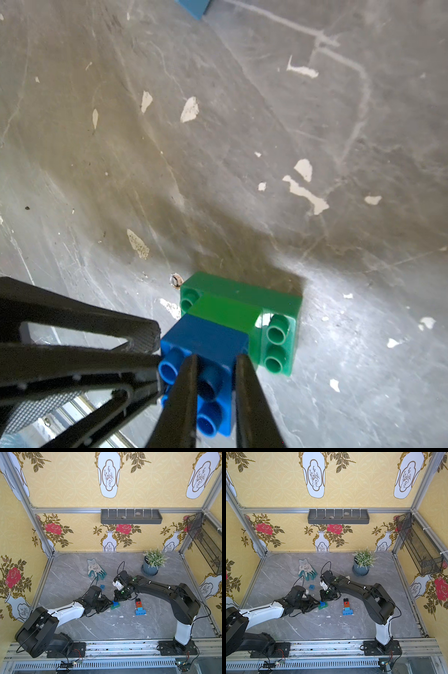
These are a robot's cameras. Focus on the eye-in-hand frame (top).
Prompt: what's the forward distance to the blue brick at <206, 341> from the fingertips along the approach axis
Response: 5 mm

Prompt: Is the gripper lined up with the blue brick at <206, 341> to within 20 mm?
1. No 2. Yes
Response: 2

